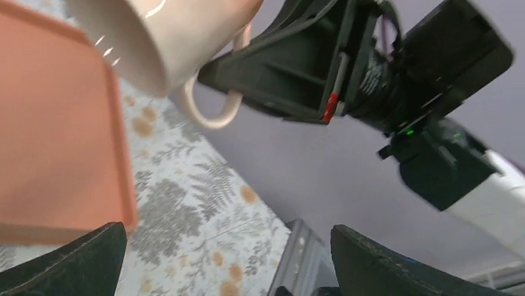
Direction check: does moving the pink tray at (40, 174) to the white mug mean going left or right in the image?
right
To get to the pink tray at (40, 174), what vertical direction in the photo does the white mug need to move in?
down
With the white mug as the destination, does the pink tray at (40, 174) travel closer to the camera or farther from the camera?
closer
